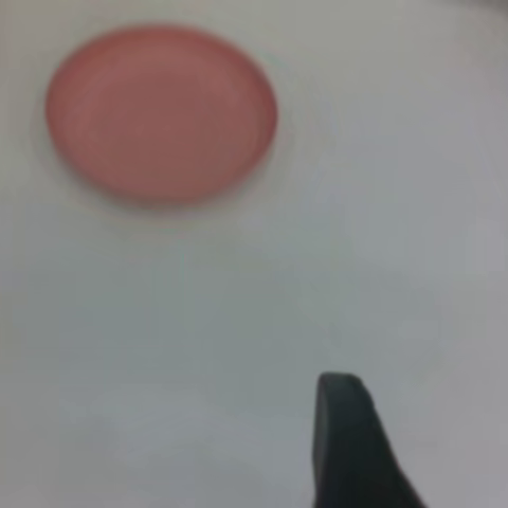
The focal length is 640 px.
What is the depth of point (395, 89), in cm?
62.1
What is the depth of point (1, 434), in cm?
42.9
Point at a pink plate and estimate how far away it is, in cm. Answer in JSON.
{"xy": [161, 113], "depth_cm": 58.3}
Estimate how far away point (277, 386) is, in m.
0.457
